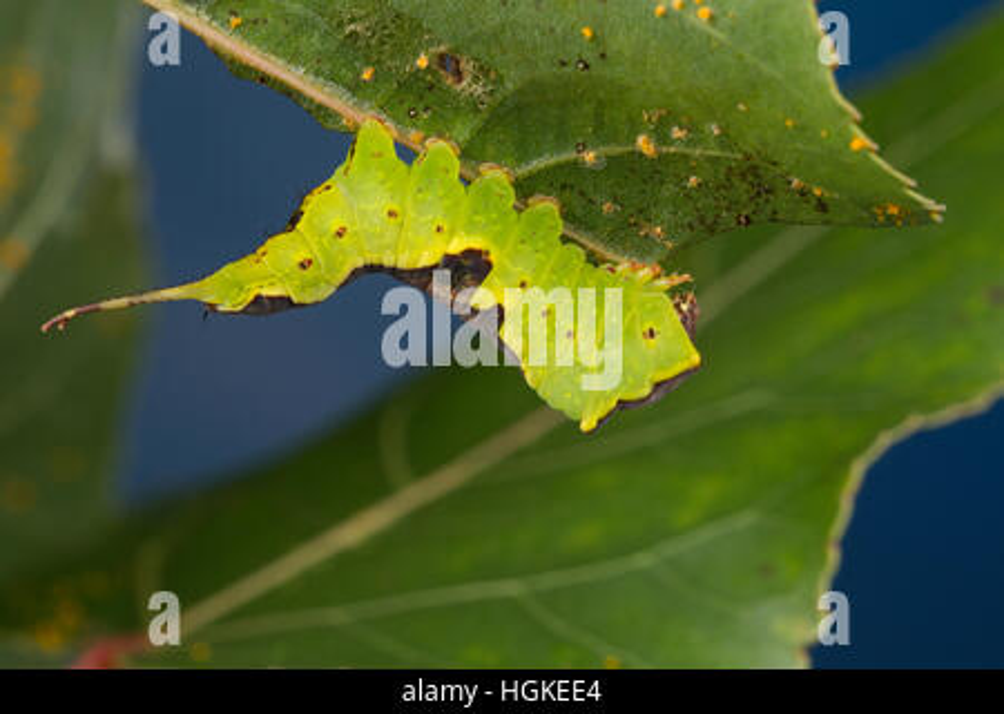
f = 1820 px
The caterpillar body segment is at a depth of 7.8cm.
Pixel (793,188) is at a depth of 7.5cm.
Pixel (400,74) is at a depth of 7.5cm.
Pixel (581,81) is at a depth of 7.5cm.
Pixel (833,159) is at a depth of 7.3cm.
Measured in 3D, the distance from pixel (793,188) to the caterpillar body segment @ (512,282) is 1.2cm.
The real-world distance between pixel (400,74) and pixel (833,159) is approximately 1.8cm.
